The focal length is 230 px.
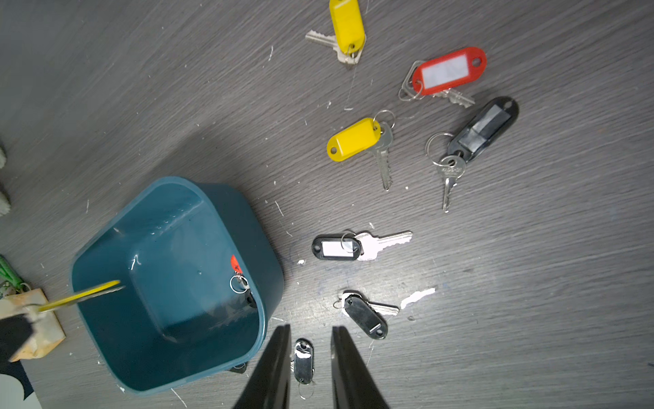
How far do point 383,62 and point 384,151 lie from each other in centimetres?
6.6

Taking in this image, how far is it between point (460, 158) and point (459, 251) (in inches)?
2.79

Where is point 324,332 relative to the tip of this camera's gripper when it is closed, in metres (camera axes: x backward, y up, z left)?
(-0.149, -0.075, -0.007)

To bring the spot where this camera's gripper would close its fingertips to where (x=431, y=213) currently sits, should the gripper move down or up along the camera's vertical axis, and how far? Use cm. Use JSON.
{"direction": "up", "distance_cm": 4.4}

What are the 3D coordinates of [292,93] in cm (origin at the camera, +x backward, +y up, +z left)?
(-21.5, 9.8, 2.4)

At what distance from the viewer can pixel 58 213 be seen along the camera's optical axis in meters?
0.385

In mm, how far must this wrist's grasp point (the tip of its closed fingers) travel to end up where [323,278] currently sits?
142

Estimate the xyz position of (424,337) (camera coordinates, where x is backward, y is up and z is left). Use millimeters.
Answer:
(-211, -114, -98)

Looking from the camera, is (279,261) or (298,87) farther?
(279,261)

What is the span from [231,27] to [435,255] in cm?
27.6

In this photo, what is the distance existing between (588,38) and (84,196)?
57.7cm

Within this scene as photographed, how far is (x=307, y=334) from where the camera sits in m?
0.252

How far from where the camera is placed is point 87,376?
1.471ft

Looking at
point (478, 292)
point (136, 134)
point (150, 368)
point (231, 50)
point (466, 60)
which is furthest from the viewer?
point (136, 134)

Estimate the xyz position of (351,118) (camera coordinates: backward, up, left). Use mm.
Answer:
(-201, 71, -30)

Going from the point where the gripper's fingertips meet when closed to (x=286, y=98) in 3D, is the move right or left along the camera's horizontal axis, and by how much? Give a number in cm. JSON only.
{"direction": "left", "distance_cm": 3.0}

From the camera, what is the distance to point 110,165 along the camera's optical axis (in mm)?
320

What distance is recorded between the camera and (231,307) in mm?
272

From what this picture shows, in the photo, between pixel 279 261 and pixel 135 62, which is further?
pixel 135 62

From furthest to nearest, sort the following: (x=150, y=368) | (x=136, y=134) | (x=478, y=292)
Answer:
(x=136, y=134) → (x=150, y=368) → (x=478, y=292)

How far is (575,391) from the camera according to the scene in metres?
0.178

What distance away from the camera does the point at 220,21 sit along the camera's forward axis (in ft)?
0.747

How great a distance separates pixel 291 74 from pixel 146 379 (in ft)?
1.105

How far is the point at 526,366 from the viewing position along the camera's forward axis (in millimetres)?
187

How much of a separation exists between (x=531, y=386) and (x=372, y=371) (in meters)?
0.130

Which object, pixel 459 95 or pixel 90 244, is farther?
pixel 90 244

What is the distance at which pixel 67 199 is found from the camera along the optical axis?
36.9cm
